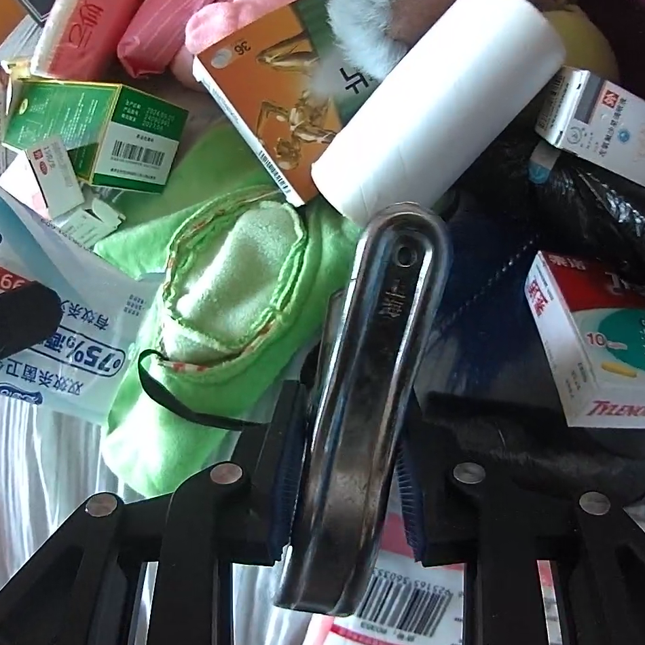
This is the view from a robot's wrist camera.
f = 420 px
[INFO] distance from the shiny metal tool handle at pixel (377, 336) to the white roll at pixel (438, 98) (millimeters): 85
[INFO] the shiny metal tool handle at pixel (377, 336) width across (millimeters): 21
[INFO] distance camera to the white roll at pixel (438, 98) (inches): 5.0
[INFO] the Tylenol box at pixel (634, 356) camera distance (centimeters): 10.9
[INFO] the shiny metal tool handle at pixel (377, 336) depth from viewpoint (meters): 0.091
